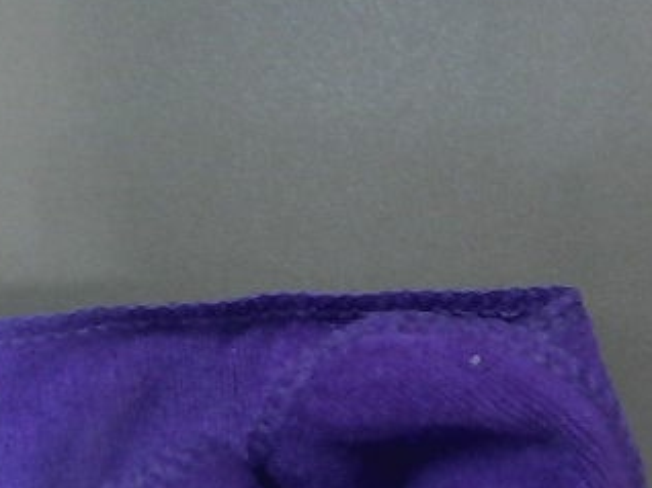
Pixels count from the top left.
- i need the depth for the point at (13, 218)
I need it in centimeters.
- About 19.5 cm.
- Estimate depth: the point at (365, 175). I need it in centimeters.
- About 19.1 cm.
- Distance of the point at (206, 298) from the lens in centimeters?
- About 19.1 cm.
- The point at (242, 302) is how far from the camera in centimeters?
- About 18.4 cm.
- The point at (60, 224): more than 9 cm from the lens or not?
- Yes.
